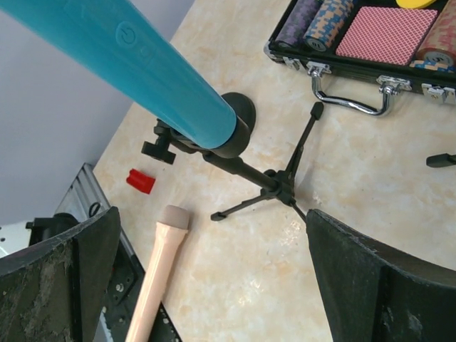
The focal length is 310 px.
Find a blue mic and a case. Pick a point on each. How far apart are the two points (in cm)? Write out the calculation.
Blue mic: pixel (97, 30), depth ~ 11.3 cm
Case: pixel (448, 88), depth ~ 27.3 cm
Difference across the image ~ 25.1 cm
Depth difference = 27.3 - 11.3 = 16.0 cm
Straight-line distance = sqrt(difference across the image**2 + depth difference**2) = sqrt(25.1**2 + 16.0**2) = 29.8 cm
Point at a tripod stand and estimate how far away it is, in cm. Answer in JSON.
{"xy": [274, 181], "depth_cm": 34.5}
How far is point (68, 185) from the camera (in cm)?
80.6
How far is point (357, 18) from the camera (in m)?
0.374
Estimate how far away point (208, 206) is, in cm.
47.1
